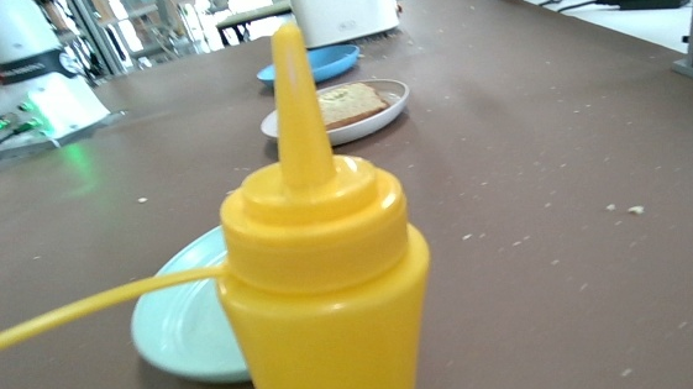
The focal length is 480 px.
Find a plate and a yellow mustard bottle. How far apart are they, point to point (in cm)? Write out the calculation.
Plate: pixel (393, 92), depth ≈ 64.5 cm
Yellow mustard bottle: pixel (323, 285), depth ≈ 8.3 cm
Offset in the image plane ≈ 22.5 cm
Depth offset = 64.5 − 8.3 = 56.2 cm
Distance = √(offset in the image plane² + depth offset²) = √(22.5² + 56.2²) = 60.5 cm
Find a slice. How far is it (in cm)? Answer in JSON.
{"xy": [347, 104], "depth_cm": 63.1}
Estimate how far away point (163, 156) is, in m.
0.701
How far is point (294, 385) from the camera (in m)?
0.092
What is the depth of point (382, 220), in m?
0.083
